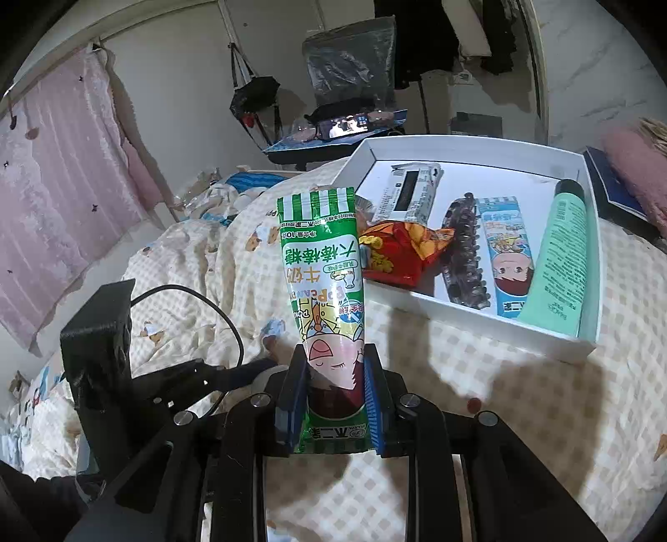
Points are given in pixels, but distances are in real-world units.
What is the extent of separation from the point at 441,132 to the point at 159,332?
5.984ft

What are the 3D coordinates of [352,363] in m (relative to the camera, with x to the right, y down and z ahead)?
(0.007, 0.032, 0.104)

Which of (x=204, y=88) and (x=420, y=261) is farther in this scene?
(x=204, y=88)

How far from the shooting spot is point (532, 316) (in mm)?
116

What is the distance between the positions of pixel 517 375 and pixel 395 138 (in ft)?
0.895

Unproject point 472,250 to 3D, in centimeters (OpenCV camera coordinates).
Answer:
(10.3, -2.7, 17.3)

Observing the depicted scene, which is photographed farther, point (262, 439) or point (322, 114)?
point (322, 114)

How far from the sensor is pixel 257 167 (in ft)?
4.866

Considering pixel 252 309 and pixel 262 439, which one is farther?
pixel 252 309

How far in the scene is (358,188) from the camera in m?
0.300

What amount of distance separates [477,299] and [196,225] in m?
0.619

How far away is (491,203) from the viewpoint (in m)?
0.185

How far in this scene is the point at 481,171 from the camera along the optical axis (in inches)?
8.59

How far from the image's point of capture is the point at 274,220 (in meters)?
0.359

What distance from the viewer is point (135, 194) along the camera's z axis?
95.8 centimetres

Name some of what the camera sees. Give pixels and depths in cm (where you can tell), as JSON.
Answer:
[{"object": "white tray", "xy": [480, 329], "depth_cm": 13.8}, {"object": "dark hair clip", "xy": [465, 254], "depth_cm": 17.3}, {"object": "green candy packet", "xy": [321, 288], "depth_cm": 10.5}, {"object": "mint tube", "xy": [561, 259]}, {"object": "blue candy packet", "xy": [507, 259], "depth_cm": 15.3}, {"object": "red snack pouch", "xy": [396, 254], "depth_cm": 17.4}]

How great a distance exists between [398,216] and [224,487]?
22.2cm

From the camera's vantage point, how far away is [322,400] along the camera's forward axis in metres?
0.102
